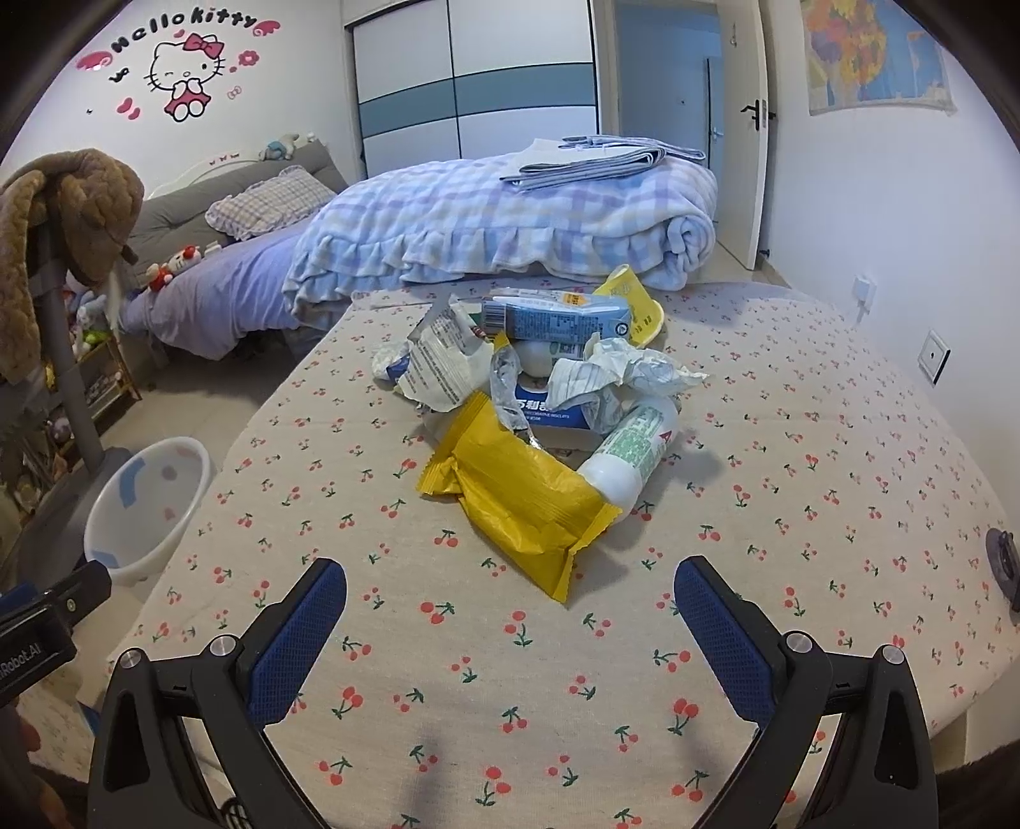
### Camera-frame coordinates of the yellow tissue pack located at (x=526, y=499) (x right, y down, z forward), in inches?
(0.3, 1.0, 7.8)

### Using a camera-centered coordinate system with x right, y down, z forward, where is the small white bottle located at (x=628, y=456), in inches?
(2.5, 0.2, 8.2)

